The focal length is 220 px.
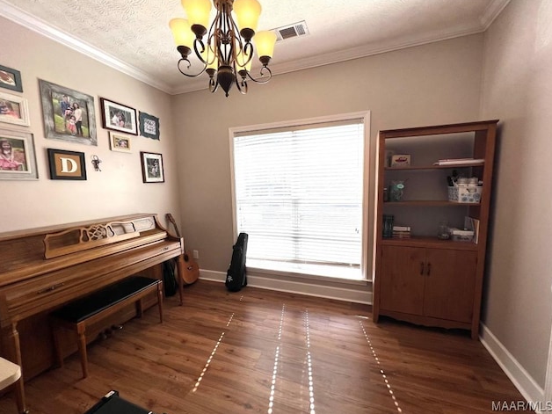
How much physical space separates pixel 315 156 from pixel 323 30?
3.69 ft

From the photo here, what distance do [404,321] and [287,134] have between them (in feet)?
7.39

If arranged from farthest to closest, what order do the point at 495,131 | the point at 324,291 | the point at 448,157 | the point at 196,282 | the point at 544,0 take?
1. the point at 196,282
2. the point at 324,291
3. the point at 448,157
4. the point at 495,131
5. the point at 544,0

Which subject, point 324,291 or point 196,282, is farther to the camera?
point 196,282

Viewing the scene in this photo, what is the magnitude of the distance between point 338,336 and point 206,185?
2.33 meters

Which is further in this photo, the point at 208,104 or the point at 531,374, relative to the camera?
the point at 208,104

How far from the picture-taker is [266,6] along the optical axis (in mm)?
1643

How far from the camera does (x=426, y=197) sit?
2163mm

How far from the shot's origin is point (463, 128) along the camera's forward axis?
5.67ft

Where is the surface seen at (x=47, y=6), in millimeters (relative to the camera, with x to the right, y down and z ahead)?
(-1663, -1460, 1601)

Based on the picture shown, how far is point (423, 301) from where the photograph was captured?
6.43ft

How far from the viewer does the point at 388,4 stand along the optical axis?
168cm

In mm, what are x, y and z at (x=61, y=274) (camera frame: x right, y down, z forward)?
(-1435, 452, 1463)

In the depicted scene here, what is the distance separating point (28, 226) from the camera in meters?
1.70

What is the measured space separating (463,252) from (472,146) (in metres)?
0.97

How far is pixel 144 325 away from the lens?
83.8 inches

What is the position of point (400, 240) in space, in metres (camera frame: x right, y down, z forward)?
(1.13, 0.30, 2.01)

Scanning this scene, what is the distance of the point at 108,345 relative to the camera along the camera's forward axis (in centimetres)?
186

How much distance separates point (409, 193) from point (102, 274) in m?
2.76

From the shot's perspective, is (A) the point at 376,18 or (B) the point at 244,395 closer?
(B) the point at 244,395

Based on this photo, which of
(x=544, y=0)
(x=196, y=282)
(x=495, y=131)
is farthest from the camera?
(x=196, y=282)

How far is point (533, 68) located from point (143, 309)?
12.2 feet

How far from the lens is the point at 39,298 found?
131 centimetres
